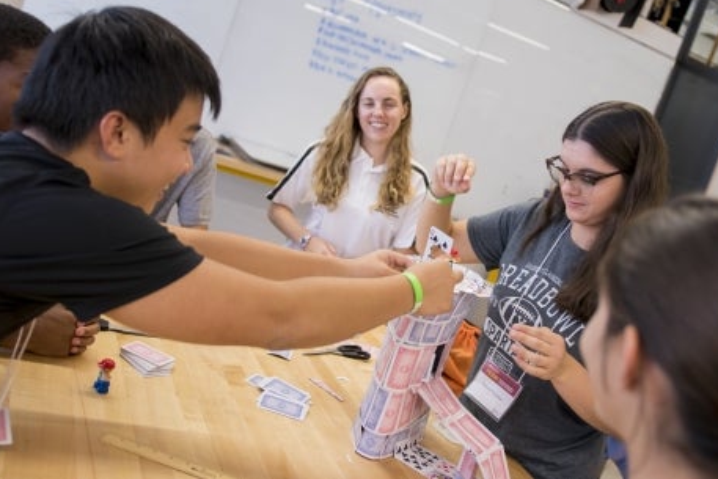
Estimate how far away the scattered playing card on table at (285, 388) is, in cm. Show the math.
Endpoints: (262, 381), (310, 398)
Actual size ≈ 11.2 cm
Size in pixels = √((310 − 262)² + (398 − 381)²) = 51 px
Focal length ≈ 630 px
Distance from the camera = focal length × actual size ÷ size in pixels = 630 × 11.2 ÷ 51 = 138.4 cm
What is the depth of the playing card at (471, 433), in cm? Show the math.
Endpoints: (450, 414), (489, 452)
Actual size ≈ 10.6 cm
Size in pixels = √((489 − 450)² + (452 − 414)²) = 54 px
Distance from the camera = focal length × actual size ÷ size in pixels = 630 × 10.6 ÷ 54 = 123.7 cm
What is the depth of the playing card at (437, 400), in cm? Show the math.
Endpoints: (424, 380), (453, 416)
Actual size ≈ 9.4 cm
Size in pixels = √((453 − 424)² + (416 − 380)²) = 46 px
Distance from the camera = focal length × actual size ÷ size in pixels = 630 × 9.4 ÷ 46 = 128.7 cm
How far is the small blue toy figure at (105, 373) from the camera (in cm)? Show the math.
Endpoints: (108, 357), (98, 394)
Actual size ≈ 7.3 cm
Size in pixels = √((108 − 98)² + (394 − 357)²) = 38 px
Distance from the camera = focal length × actual size ÷ size in pixels = 630 × 7.3 ÷ 38 = 121.0 cm
